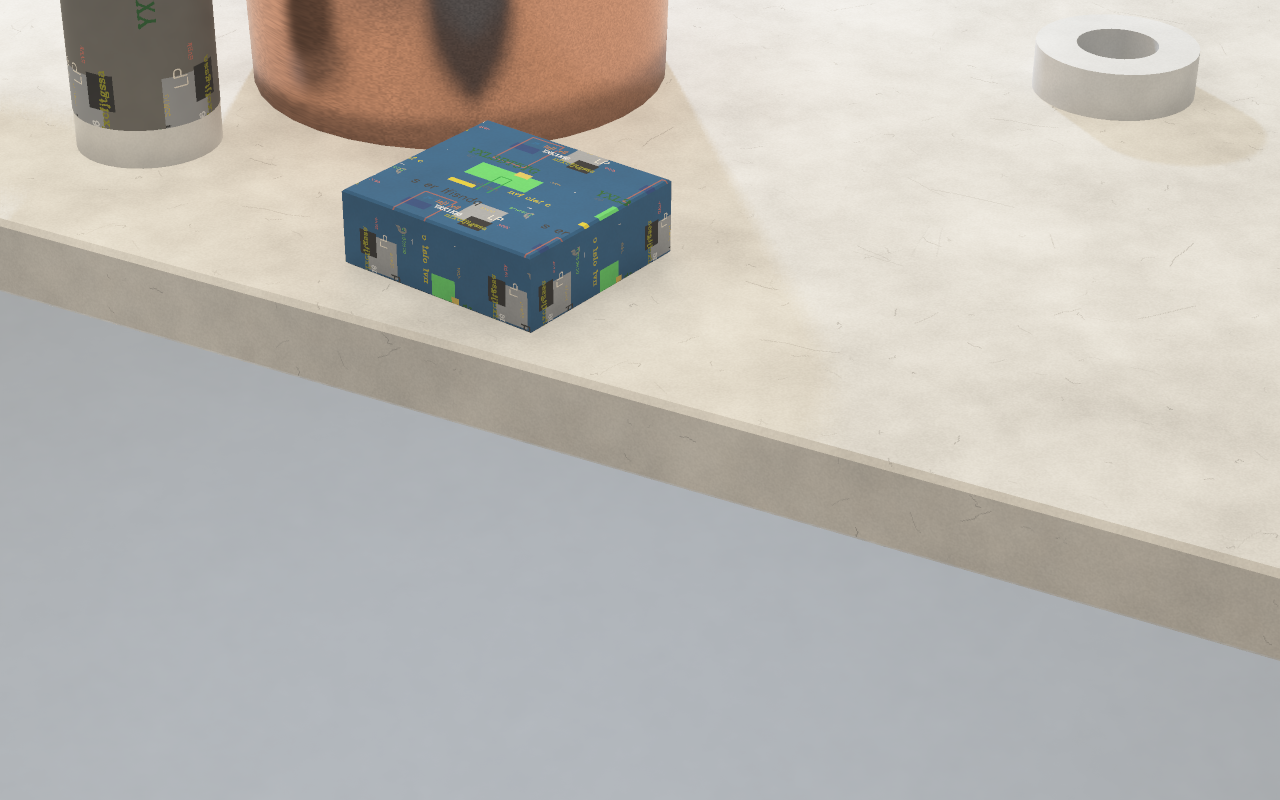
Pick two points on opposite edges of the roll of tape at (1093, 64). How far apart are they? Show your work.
Physical size ≈ 6.2 cm
Endpoints: (1034, 59), (1196, 75)
Size in the image = √((1196 − 1034)² + (75 − 59)²) = 163 px
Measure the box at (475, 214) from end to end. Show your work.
Physical size ≈ 9.7 cm
Endpoints: (367, 179), (639, 269)
Size in the image = √((639 − 367)² + (269 − 179)²) = 287 px
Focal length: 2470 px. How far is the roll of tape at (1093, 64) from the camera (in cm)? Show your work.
Depth = focal length × physical size ÷ size in the image = 2470 × 6.2 ÷ 163 = 94.0 cm
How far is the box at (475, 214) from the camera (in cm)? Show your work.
Depth = focal length × physical size ÷ size in the image = 2470 × 9.7 ÷ 287 = 83.5 cm
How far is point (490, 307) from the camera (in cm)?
80.3
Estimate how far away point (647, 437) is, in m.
0.77
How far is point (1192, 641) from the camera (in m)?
2.05
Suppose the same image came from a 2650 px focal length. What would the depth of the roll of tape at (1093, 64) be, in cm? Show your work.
Depth = focal length × physical size ÷ size in the image = 2650 × 6.2 ÷ 163 = 100.8 cm
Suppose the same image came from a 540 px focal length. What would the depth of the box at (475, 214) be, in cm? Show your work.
Depth = focal length × physical size ÷ size in the image = 540 × 9.7 ÷ 287 = 18.3 cm
